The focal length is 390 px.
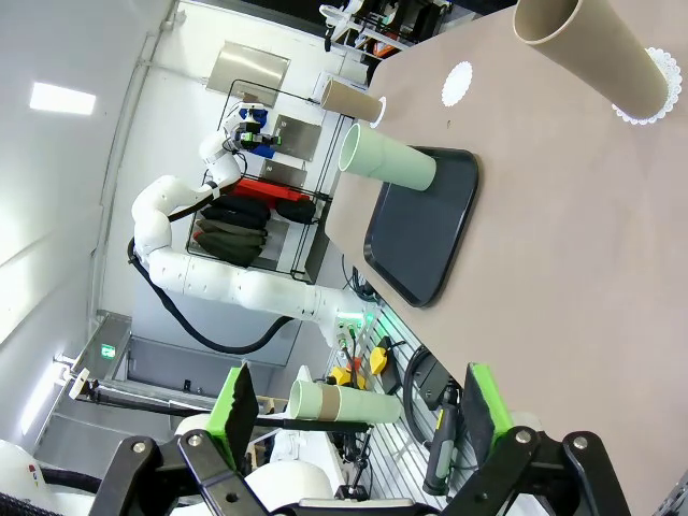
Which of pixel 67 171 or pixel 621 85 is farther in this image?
pixel 67 171

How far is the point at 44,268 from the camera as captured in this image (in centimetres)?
261.8

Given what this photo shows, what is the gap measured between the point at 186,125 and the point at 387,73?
12.215ft

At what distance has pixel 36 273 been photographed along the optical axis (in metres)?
2.464

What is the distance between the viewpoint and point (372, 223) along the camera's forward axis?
34.21 inches

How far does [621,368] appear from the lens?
27.9 centimetres

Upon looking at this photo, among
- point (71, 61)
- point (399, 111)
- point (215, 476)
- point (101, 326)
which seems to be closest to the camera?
point (215, 476)

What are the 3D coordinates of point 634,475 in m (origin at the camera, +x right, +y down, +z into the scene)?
(0.246, 0.176, 0.230)

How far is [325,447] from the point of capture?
103.0 cm

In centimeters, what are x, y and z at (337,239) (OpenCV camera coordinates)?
(-2.4, -8.3, 111.1)

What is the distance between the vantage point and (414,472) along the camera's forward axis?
753mm

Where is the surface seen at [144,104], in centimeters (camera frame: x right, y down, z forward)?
(-232.7, -189.8, 382.9)

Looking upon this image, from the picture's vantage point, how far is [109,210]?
3997mm

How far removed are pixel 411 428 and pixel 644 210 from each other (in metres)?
0.670

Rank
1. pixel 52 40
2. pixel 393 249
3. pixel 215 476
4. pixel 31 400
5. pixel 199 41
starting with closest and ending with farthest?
pixel 215 476 → pixel 393 249 → pixel 52 40 → pixel 31 400 → pixel 199 41

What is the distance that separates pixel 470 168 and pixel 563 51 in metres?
0.332

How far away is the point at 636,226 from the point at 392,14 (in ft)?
10.238

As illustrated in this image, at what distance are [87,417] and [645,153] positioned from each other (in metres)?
3.895

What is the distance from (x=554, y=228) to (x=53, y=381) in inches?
160.85

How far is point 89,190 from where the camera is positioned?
11.024 ft

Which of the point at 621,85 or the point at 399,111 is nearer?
the point at 621,85

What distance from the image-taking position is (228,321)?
4.338m

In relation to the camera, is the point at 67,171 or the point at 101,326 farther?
the point at 101,326
